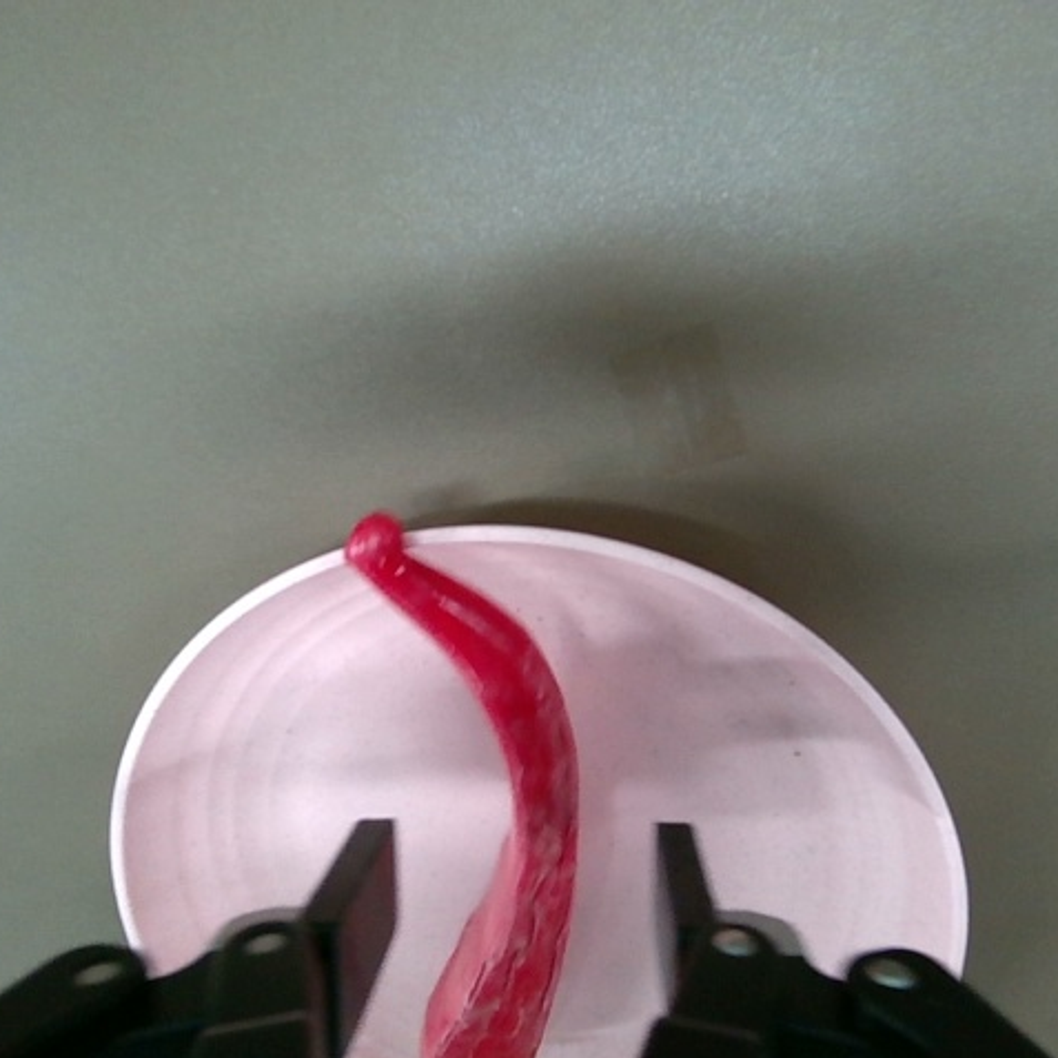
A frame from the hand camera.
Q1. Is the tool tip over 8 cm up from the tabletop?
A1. nope

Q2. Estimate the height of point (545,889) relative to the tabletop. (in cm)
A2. 3.8

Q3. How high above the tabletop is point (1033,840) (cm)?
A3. 0.0

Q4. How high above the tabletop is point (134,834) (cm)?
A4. 2.9

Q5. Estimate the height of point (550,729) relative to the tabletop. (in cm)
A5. 3.0

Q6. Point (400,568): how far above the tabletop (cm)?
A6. 3.0

